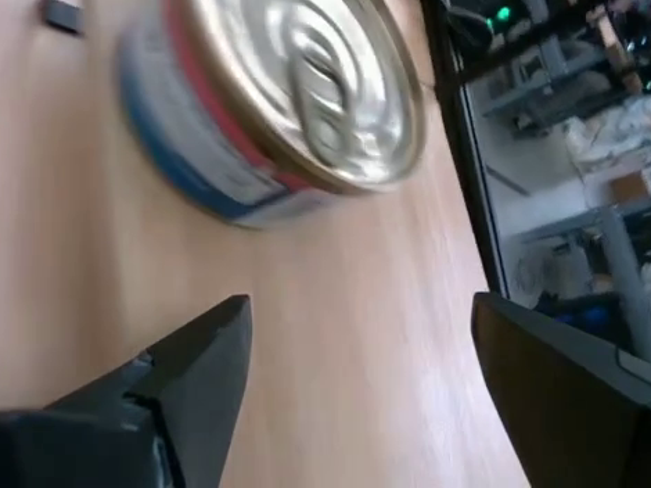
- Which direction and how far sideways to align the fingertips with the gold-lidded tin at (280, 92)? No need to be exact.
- 2 cm left.
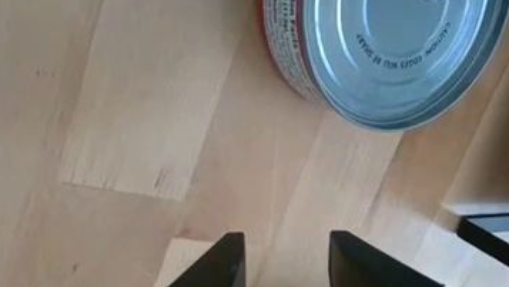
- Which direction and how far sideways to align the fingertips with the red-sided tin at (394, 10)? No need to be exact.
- 4 cm right.
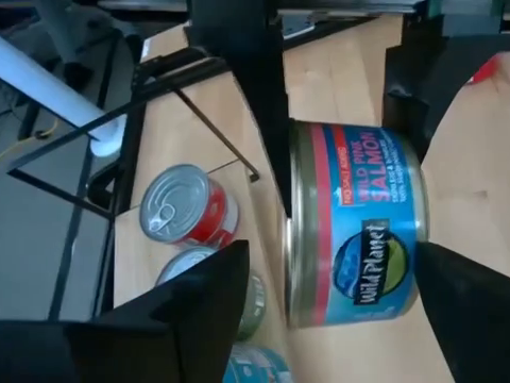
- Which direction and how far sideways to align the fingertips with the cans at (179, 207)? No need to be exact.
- 14 cm left.
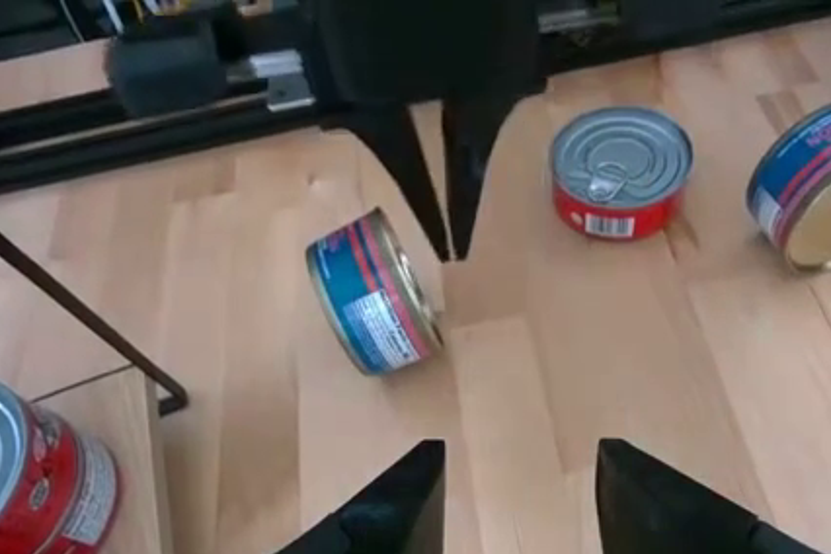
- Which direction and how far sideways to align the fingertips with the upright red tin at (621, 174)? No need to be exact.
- 8 cm right.
